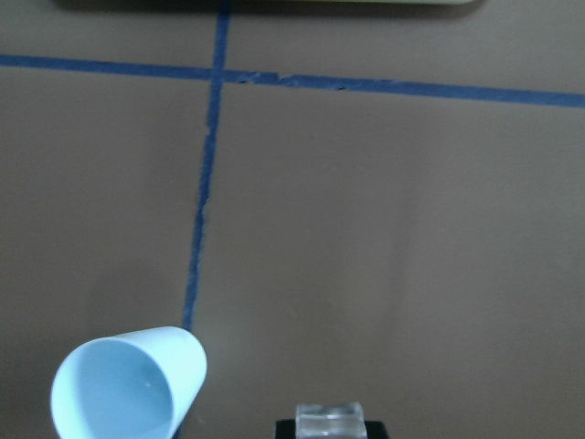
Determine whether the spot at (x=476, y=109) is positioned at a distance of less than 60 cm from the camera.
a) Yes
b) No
a) Yes
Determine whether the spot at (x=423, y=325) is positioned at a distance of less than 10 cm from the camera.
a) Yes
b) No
b) No
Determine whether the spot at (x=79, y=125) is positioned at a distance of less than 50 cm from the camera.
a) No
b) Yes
b) Yes
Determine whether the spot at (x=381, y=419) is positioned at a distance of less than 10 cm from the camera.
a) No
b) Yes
a) No
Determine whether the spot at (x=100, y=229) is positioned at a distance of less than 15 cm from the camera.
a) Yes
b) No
b) No
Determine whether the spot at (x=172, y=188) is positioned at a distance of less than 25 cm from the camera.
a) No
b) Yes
a) No
